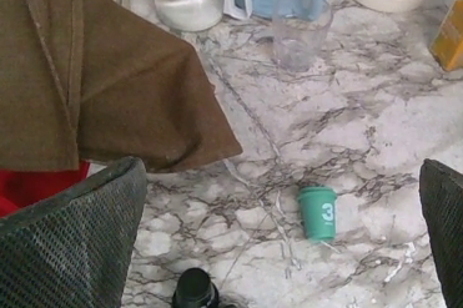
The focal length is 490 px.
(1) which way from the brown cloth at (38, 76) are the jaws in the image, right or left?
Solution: Right.
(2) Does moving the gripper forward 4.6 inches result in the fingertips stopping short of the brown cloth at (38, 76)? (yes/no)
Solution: Yes.
